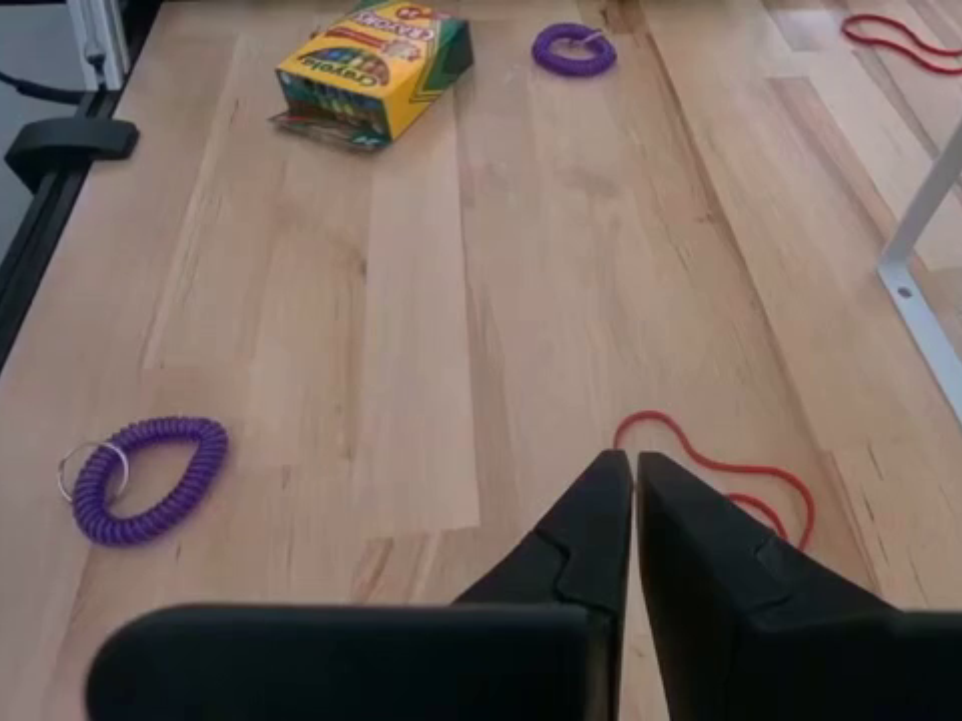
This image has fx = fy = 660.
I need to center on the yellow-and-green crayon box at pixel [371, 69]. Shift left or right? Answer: Should be left.
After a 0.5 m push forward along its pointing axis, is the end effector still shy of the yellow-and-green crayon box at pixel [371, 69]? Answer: no
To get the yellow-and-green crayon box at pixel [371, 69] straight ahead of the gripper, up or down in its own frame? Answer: Go up.
